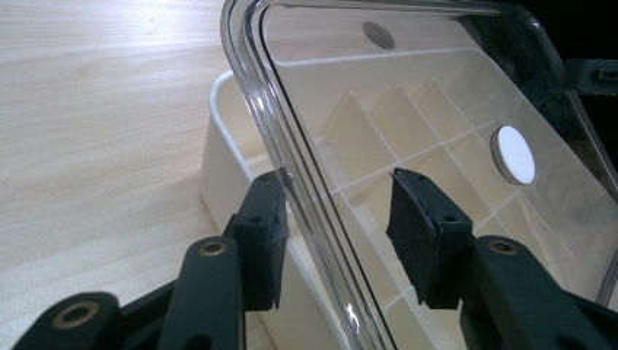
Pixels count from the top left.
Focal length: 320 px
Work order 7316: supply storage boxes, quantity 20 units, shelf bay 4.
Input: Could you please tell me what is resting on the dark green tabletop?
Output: The tabletop is light wood; a cream divided box is on it.
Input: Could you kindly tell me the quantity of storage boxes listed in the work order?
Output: 20 units
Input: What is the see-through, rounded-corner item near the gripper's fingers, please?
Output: A clear plastic lid.
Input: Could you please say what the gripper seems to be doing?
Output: Handling the lid of a storage box.
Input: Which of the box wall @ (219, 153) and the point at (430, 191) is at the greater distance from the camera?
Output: the box wall @ (219, 153)
